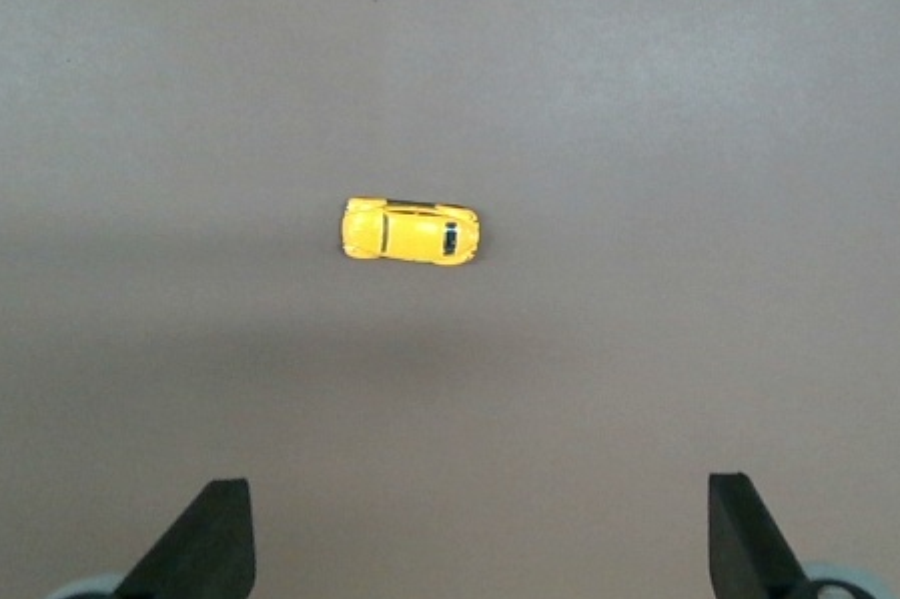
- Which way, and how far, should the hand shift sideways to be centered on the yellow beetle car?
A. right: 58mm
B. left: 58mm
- B.
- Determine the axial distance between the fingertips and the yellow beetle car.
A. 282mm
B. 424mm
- B.
